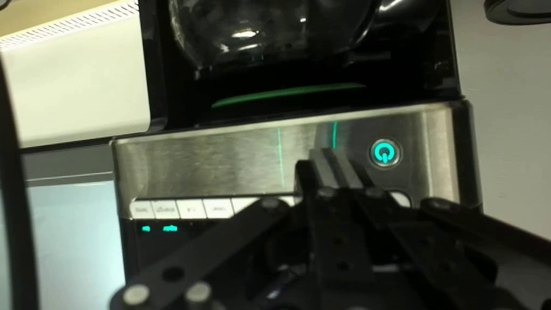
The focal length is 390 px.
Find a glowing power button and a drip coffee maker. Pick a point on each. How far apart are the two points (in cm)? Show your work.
Glowing power button: pixel (384, 153), depth ~ 16.4 cm
Drip coffee maker: pixel (239, 160), depth ~ 19.3 cm
Offset in the image plane ~ 6.2 cm
Depth offset = 19.3 - 16.4 = 2.9 cm
Straight-line distance = sqrt(offset in the image plane**2 + depth offset**2) = sqrt(6.2**2 + 2.9**2) = 6.8 cm
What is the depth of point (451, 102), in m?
0.162
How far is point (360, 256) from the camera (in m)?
0.092
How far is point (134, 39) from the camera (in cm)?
70.2
